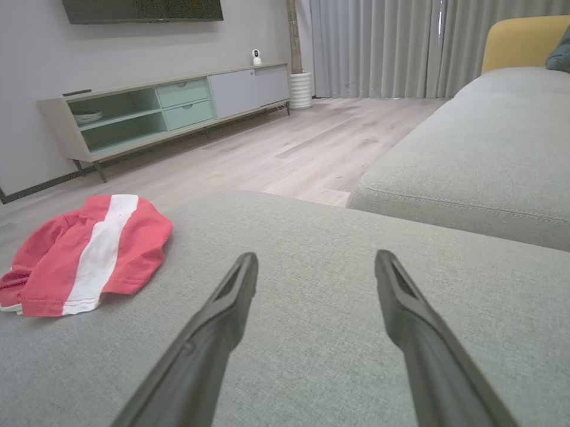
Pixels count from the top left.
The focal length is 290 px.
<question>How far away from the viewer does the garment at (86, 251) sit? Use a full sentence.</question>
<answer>From where the picture was taken, the garment at (86, 251) is about 35.1 cm away.</answer>
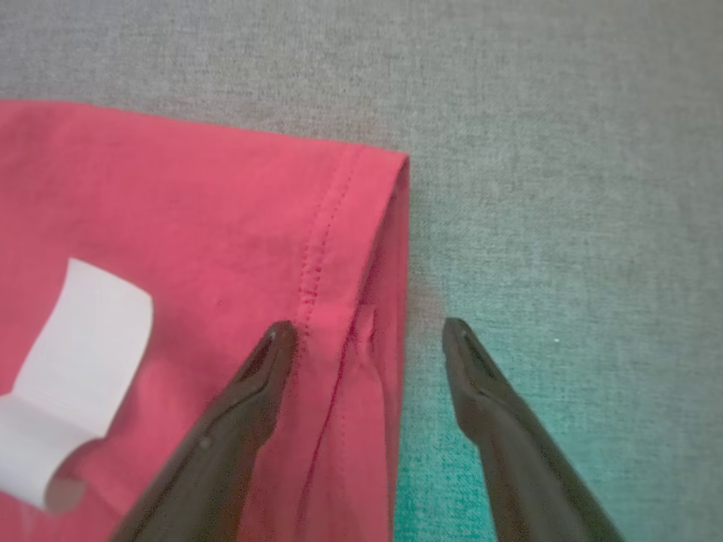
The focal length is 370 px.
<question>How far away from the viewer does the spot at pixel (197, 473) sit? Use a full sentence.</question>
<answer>From where the picture was taken, the spot at pixel (197, 473) is about 5.8 cm away.</answer>
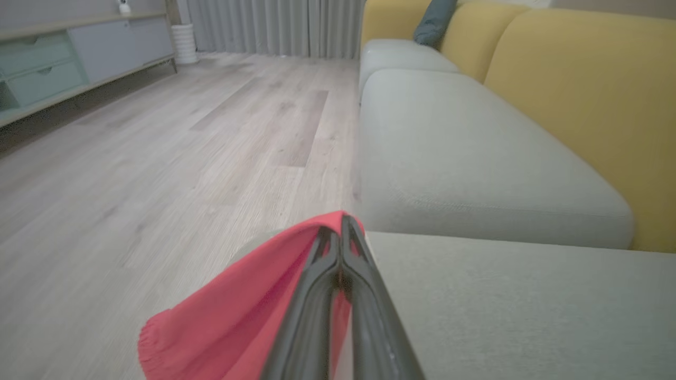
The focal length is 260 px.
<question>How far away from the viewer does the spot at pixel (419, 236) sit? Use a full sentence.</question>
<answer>From where the picture was taken, the spot at pixel (419, 236) is about 40.6 cm away.</answer>
